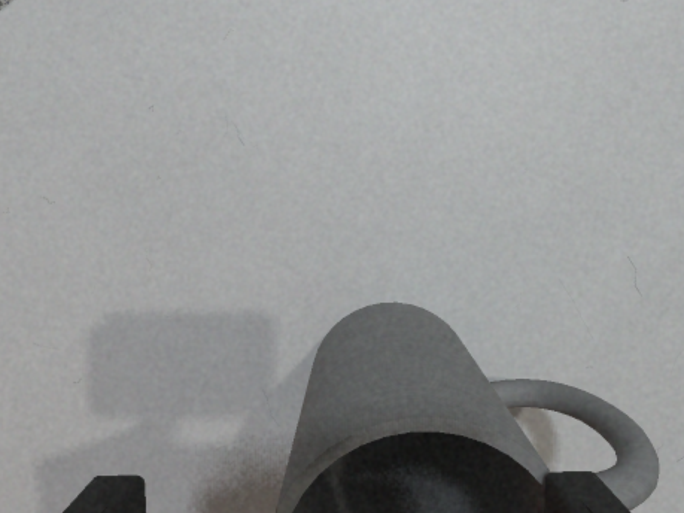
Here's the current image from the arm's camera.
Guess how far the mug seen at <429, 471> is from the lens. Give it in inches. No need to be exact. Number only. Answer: 8
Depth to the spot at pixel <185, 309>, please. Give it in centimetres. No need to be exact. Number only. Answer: 22
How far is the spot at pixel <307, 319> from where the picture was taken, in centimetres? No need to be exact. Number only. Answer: 21
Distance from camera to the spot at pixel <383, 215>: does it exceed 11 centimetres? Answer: yes
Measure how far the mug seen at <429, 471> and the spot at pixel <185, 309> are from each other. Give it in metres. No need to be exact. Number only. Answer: 0.12
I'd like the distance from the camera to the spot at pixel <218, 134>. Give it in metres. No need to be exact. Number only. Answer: 0.21
